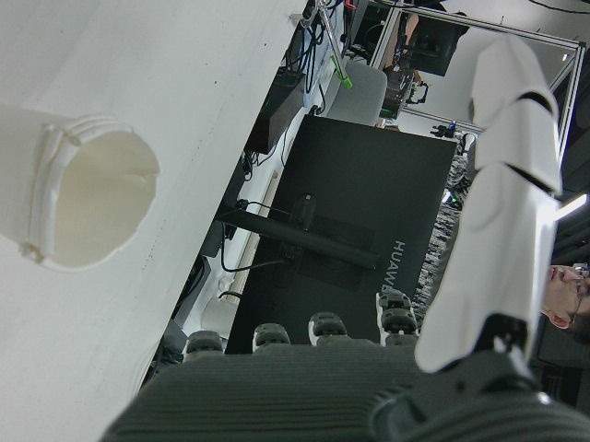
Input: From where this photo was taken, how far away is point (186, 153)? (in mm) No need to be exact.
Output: 515 millimetres
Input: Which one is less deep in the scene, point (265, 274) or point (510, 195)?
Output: point (510, 195)
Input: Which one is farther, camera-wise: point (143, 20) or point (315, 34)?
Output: point (315, 34)
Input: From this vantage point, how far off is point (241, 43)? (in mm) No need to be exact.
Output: 563 millimetres
